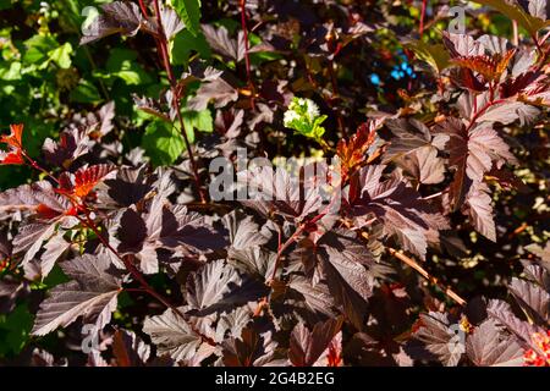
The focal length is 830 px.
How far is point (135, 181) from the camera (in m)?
0.82
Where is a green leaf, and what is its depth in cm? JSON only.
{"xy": [430, 54], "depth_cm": 82.4}
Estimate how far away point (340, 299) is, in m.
0.72
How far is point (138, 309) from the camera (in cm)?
100.9
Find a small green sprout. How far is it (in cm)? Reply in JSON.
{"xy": [304, 117], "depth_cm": 70.6}
